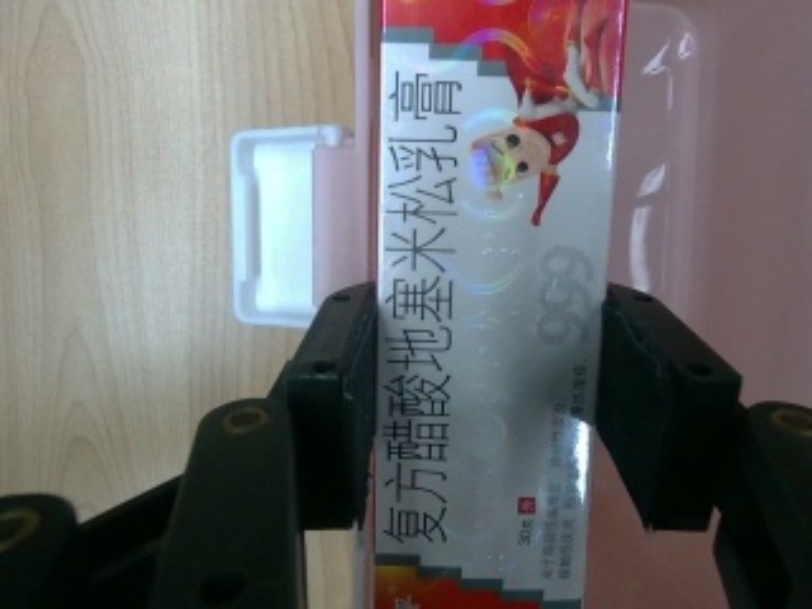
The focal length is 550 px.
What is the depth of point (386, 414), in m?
0.092
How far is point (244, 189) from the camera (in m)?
0.130
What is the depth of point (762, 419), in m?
0.069
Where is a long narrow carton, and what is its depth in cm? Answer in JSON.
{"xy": [501, 69], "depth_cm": 8.6}
